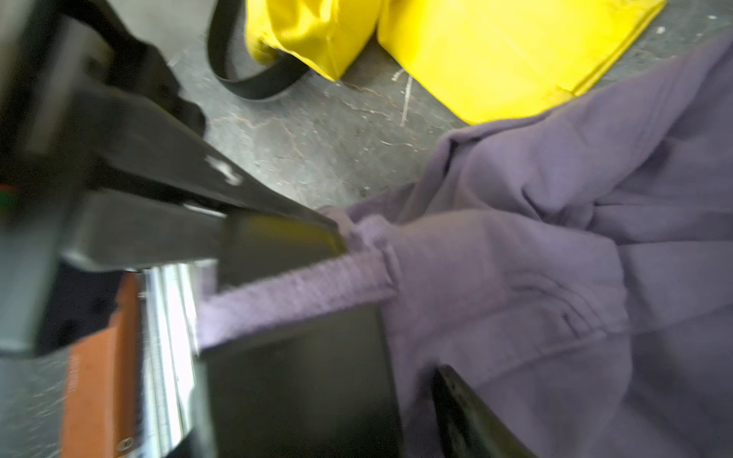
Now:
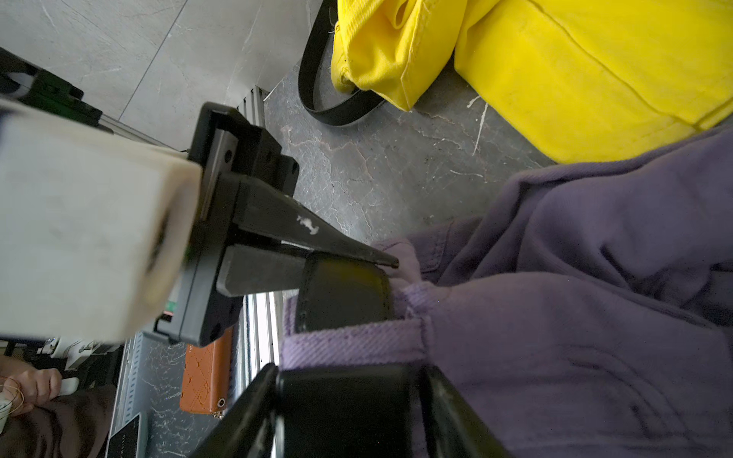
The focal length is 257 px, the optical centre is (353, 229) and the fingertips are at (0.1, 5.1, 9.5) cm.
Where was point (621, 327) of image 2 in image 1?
[551, 251]
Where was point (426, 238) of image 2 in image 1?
[364, 208]
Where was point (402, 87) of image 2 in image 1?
[328, 50]
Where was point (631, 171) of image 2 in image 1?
[538, 122]
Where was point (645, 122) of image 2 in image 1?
[538, 88]
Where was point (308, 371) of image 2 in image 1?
[244, 340]
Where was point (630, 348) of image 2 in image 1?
[558, 268]
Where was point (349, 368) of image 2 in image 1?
[304, 322]
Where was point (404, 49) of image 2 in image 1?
[329, 6]
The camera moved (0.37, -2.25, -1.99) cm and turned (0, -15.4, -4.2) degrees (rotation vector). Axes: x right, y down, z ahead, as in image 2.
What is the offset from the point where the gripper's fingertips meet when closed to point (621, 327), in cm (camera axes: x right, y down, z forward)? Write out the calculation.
Same point in image 1: (551, 251)
Lens distortion: small
Without the rotation = (551, 251) rotated by (0, 15.4, 4.2) degrees = (691, 280)
Disparity in x = 691 - 621 = 70 px
Pixels from centre = 691 - 353 = 338 px
Depth = (focal length × move right - pixels from centre × move ahead) / disparity = (257 × 0.37 - 338 × (-1.99)) / 70 = (95.09 - (-672.62)) / 70 = 767.71 / 70 = 11.0 cm
Right of the camera ≈ 11.5 cm
Down from the camera ≈ 3.9 cm
From the fingertips = (right, down, depth) - fingertips = (11.5, 3.9, 11.0) - (0.1, 5.1, 9.5) = (11.4, -1.2, 1.5) cm
Is that point where the fingertips would close? no
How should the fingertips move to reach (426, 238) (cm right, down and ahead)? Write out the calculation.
Same point in image 1: (364, 208)
Lens distortion: small, but non-square pixels can throw off triangulation
Depth by eye ≈ 24.9 cm
Right of the camera = (x - centre x) × depth / focal length = (426 - 353) × 24.9 / 257 = 7.1 cm
Down from the camera = (y - centre y) × depth / focal length = (238 - 229) × 24.9 / 257 = 0.9 cm
From the fingertips = (right, down, depth) - fingertips = (7.1, 0.9, 24.9) - (0.1, 5.1, 9.5) = (7.0, -4.2, 15.4) cm
Is that point where the fingertips would close? no
